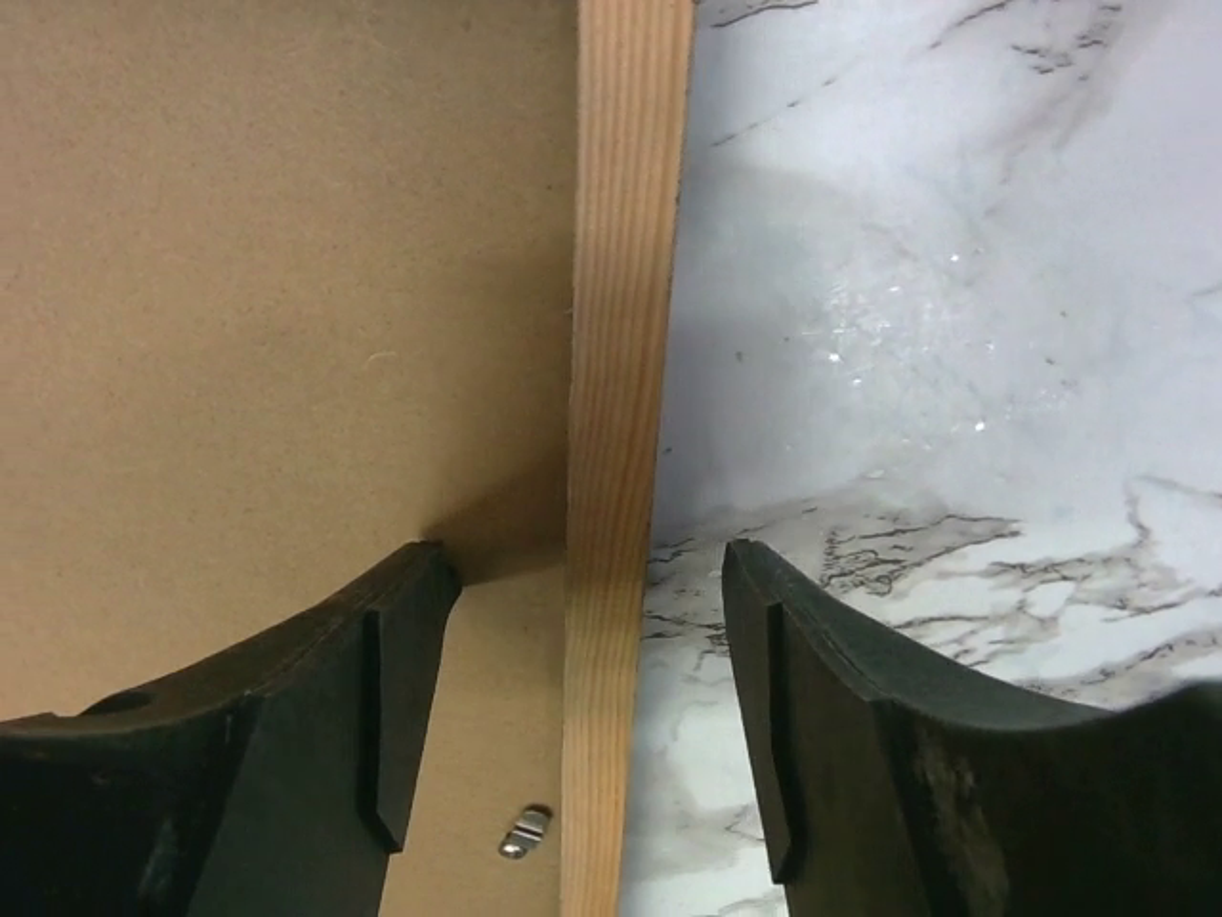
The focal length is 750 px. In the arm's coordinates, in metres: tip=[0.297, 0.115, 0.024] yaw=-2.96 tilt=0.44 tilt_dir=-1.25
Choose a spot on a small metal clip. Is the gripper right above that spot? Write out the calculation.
Small metal clip: at (527, 831)
Where the gripper would land: (585, 561)
Offset right in the image ~ -0.018 m
Offset up in the image ~ -0.085 m
Image right, in the arm's axes = (cos(yaw), sin(yaw)) = (cos(-2.96), sin(-2.96)) = (-0.984, -0.181)
Image up, in the arm's axes = (-sin(yaw), cos(yaw)) = (0.181, -0.984)
Move = offset right * image right + offset up * image up = -0.018 * (-0.984, -0.181) + (-0.085) * (0.181, -0.984) = (0.002, 0.087) m
New position = tip + move = (0.297, 0.115) + (0.002, 0.087) = (0.299, 0.202) m
Distance to move = sqrt(0.002**2 + 0.087**2) = 0.087 m
Lined up (within 0.02 m)? 0.087 >= 0.02, so no
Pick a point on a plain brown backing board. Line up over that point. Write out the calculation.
Plain brown backing board: at (287, 218)
Where the gripper would land: (585, 561)
Offset right in the image ~ -0.050 m
Offset up in the image ~ 0.066 m
Image right, in the arm's axes = (cos(yaw), sin(yaw)) = (cos(-2.96), sin(-2.96)) = (-0.984, -0.181)
Image up, in the arm's axes = (-sin(yaw), cos(yaw)) = (0.181, -0.984)
Move = offset right * image right + offset up * image up = -0.050 * (-0.984, -0.181) + 0.066 * (0.181, -0.984) = (0.061, -0.056) m
New position = tip + move = (0.297, 0.115) + (0.061, -0.056) = (0.358, 0.059) m
Distance to move = sqrt(0.061**2 + (-0.056)**2) = 0.083 m
Lined up already (within 0.02 m)? 0.083 >= 0.02, so no
